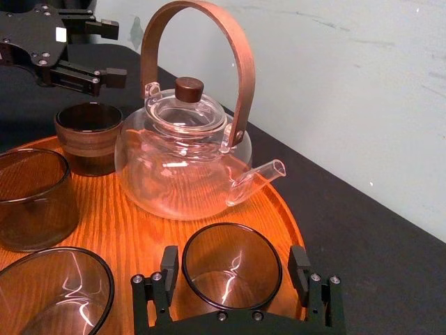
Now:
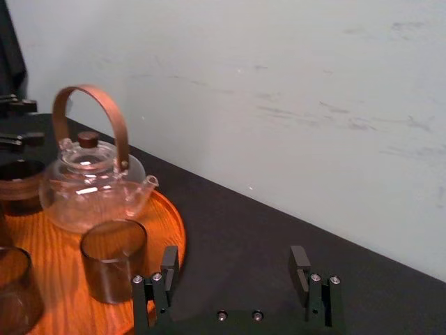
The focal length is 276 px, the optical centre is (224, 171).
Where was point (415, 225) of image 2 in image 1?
out of view
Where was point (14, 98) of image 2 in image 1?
[92, 15]
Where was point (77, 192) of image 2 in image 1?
[164, 164]
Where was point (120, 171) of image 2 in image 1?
[230, 144]
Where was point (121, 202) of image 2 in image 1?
[221, 186]
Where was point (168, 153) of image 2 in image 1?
[259, 117]
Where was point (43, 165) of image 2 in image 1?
[120, 114]
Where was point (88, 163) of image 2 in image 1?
[183, 124]
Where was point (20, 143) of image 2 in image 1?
[97, 81]
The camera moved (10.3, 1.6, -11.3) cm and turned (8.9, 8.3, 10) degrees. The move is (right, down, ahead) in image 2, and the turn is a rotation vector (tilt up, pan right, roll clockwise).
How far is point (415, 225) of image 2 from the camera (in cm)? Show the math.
Same point in image 1: out of view, so can't triangulate
Depth by eye ≈ 35.7 cm
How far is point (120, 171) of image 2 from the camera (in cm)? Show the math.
Same point in image 1: (230, 144)
Lens distortion: small
Without the rotation = (230, 144) rotated by (-8.9, -8.3, -10) degrees = (189, 190)
Parallax in x = 189 − 120 = 69 px
Pixels from centre = 189 − 224 = -35 px
Depth = (focal length × move right − pixels from centre × move ahead) / parallax = (276 × 10.3 − (-35) × (-11.3)) / 69 = (2842.8 − 395.5) / 69 = 2447.3 / 69 = 35.5 cm
